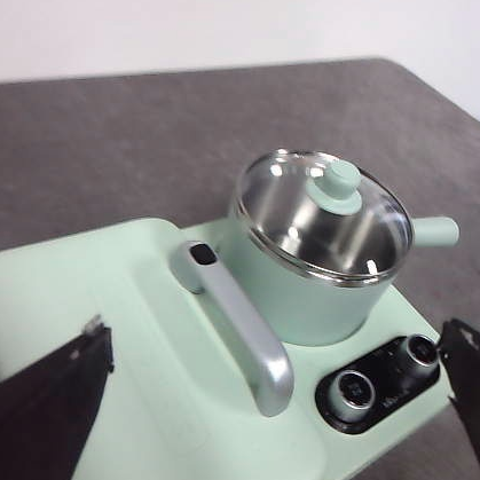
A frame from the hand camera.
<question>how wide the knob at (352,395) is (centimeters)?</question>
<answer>3.3 centimeters</answer>
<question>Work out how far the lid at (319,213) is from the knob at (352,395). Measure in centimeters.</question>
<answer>14.0 centimeters</answer>
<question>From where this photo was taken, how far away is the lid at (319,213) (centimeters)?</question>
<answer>41.5 centimeters</answer>
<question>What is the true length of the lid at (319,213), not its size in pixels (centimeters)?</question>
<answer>15.0 centimeters</answer>
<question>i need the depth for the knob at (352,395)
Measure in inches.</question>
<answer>15.3 inches</answer>
